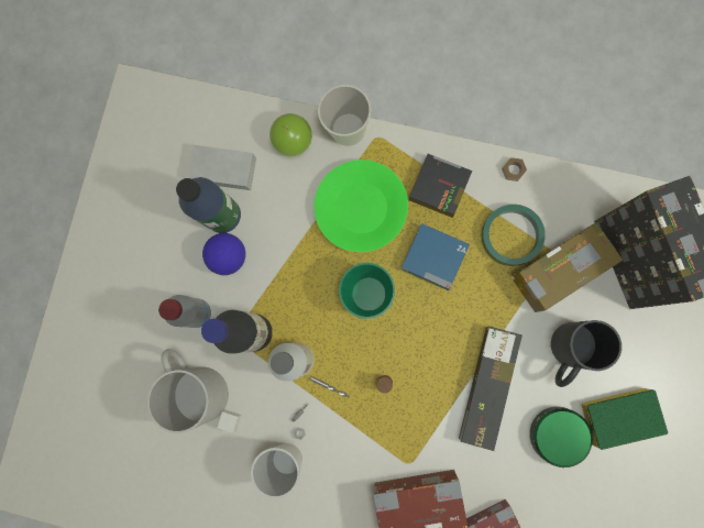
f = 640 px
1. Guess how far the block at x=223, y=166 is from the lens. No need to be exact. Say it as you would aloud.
One hundred one centimetres.
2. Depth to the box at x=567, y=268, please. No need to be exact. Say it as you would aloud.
Ninety-two centimetres.
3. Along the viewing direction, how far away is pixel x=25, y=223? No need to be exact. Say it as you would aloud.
One hundred ninety centimetres.
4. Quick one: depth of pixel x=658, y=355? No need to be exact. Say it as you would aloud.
Ninety-seven centimetres.
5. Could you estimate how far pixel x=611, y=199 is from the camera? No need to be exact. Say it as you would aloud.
One hundred centimetres.
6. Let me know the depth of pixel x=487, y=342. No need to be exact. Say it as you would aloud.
Ninety-five centimetres.
